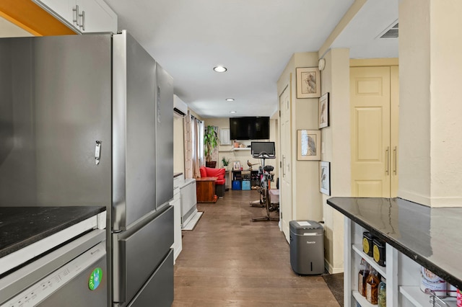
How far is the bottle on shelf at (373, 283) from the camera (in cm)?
116.7
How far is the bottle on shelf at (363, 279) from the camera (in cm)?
127.4
